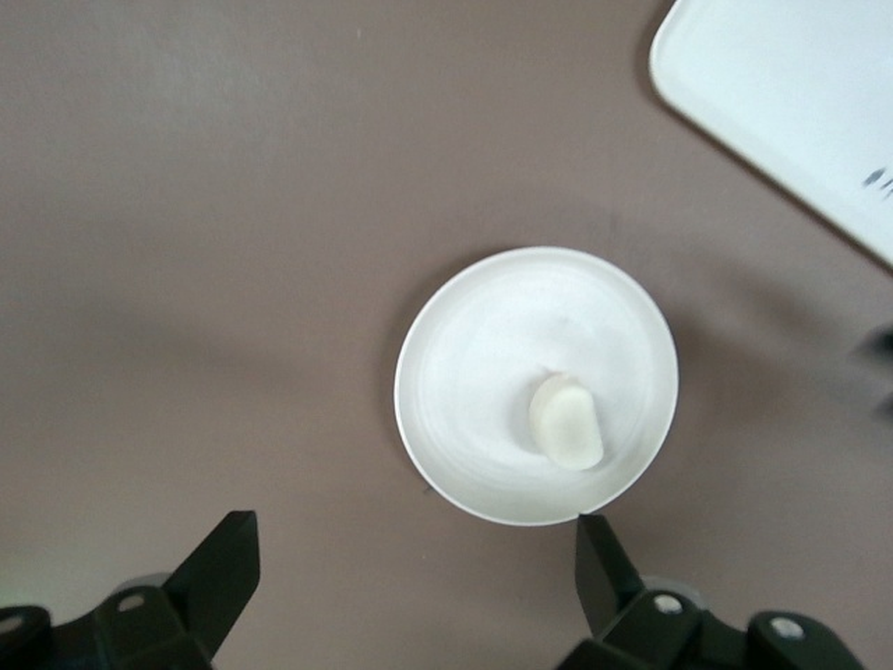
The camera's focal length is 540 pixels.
Given a maximum fingertip travel of 110 mm, is the plate at (x=473, y=363) out of reach of the gripper? Answer: Yep
Looking across the image horizontally, which side of the bun are the gripper fingers on? Answer: Left
